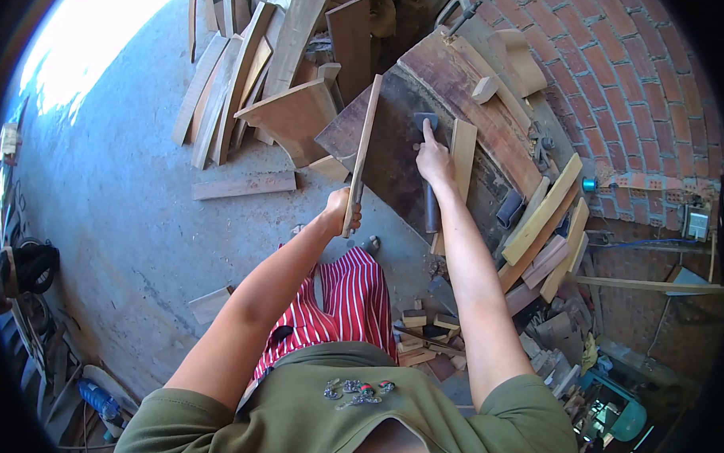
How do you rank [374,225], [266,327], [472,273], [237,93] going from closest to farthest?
[266,327] → [472,273] → [237,93] → [374,225]

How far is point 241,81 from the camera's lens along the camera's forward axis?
0.74 m

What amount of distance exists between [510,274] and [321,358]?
0.54 metres

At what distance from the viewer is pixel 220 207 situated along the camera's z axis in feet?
3.53

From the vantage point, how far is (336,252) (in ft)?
4.16

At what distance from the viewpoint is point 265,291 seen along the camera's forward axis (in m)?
0.28

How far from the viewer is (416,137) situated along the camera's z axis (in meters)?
0.51

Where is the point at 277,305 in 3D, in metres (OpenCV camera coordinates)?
(-0.113, 0.104, 0.301)

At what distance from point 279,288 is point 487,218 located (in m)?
0.52

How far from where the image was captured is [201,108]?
874mm

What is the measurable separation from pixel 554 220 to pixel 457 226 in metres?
0.49

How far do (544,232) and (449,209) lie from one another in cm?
43.7

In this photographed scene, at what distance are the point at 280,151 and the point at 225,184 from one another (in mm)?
312

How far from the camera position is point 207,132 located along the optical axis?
3.001ft

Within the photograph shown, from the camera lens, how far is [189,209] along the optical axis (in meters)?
1.04

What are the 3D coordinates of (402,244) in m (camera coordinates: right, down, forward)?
(0.223, 0.097, 1.343)

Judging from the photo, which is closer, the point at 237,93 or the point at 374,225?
the point at 237,93

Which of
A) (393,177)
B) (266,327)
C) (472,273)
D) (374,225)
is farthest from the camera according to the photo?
(374,225)

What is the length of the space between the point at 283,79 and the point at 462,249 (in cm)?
80.0

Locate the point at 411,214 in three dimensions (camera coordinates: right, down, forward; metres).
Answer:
(0.107, -0.026, 0.529)

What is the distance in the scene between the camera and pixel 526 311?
2.065ft

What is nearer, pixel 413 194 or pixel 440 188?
pixel 440 188

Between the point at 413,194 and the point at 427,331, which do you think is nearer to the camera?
the point at 413,194
